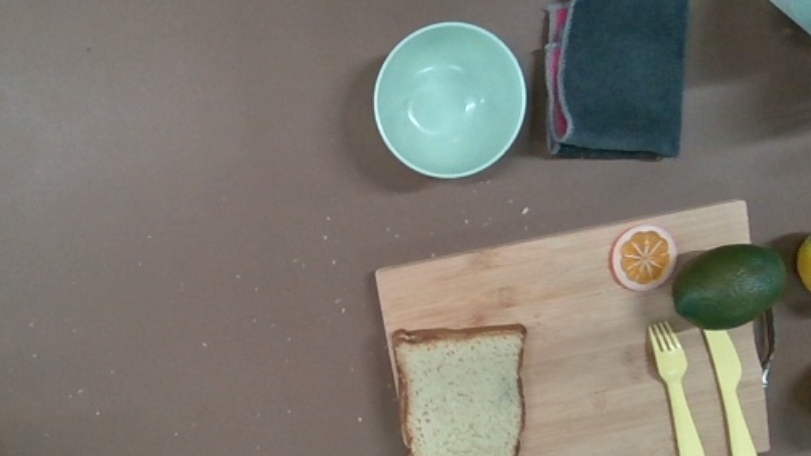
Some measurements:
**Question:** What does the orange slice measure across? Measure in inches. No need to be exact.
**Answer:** 2 in

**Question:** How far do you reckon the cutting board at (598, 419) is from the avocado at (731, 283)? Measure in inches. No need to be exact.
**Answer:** 7 in

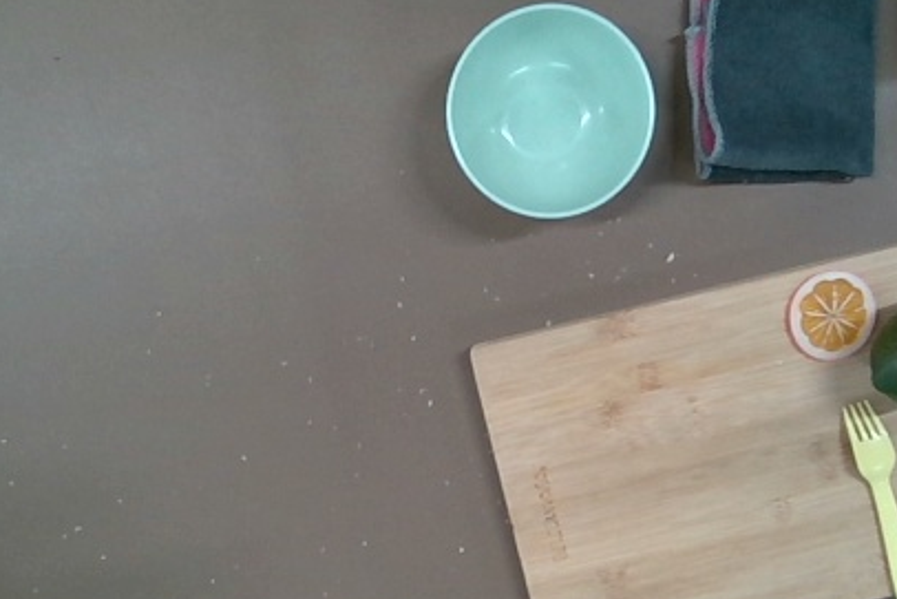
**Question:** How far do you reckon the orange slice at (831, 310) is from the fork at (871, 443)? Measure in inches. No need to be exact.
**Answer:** 4 in

